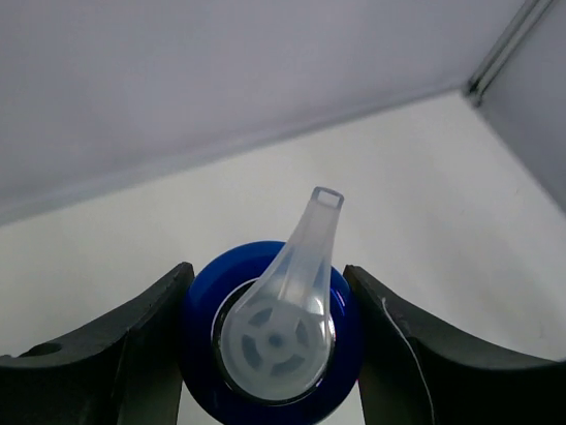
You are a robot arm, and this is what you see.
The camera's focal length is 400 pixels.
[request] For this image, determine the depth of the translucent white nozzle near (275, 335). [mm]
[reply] Estimated at 94 mm.
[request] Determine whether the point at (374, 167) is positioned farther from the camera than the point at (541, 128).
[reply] no
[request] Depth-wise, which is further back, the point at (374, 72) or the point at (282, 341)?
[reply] I think the point at (374, 72).
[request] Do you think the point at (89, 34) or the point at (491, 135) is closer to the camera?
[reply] Should be the point at (89, 34).
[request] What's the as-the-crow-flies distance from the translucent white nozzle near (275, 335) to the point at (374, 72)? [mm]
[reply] I get 586 mm.
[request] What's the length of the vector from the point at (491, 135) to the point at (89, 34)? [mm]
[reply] It comes to 616 mm.
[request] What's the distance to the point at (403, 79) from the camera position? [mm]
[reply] The point at (403, 79) sits about 658 mm away.
